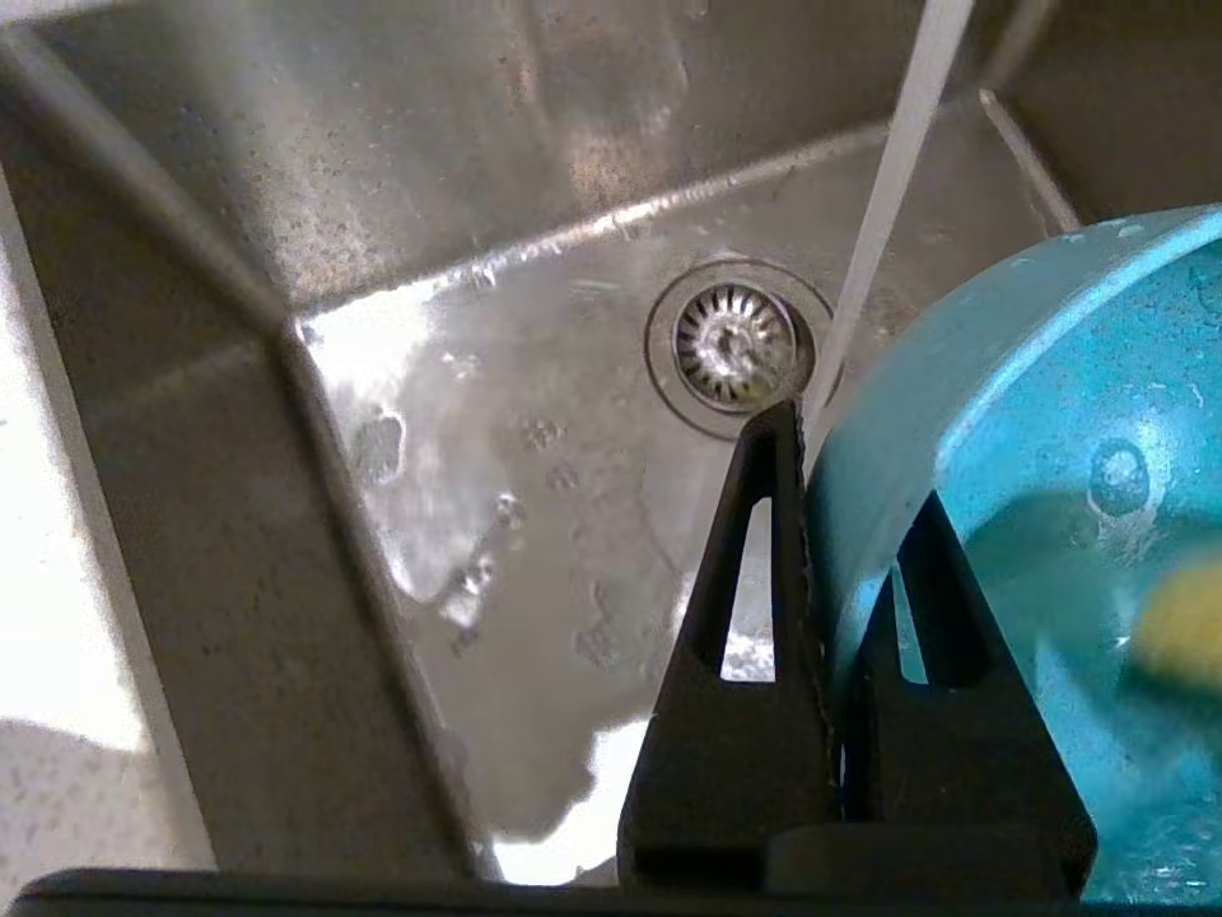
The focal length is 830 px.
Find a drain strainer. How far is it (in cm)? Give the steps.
Location: (740, 316)
Edges: (659, 390), (809, 285)
Span in pixels = √((809 − 659)² + (390 − 285)²) = 183 px
Real span ≈ 11.0 cm
Distance from the camera = focal length × real span ÷ span in pixels = 830 × 11.0 ÷ 183 = 49.9 cm
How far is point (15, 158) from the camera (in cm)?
25.7
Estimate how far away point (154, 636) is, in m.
0.216
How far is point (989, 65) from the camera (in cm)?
52.6
